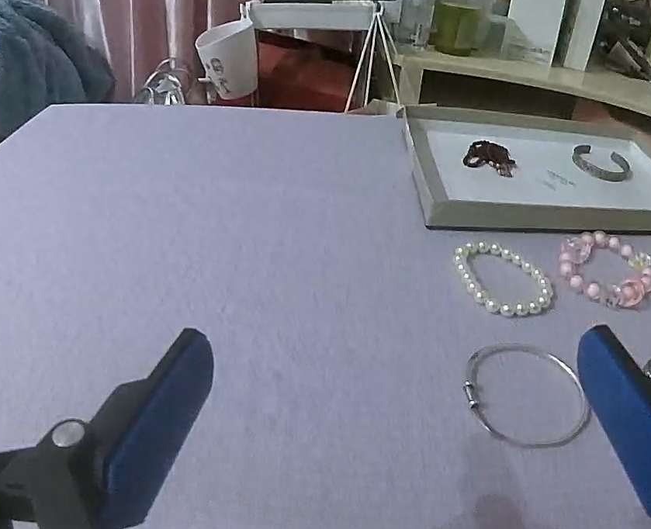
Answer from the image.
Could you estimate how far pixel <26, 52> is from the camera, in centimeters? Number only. 73.4
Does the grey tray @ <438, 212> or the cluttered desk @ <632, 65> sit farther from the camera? cluttered desk
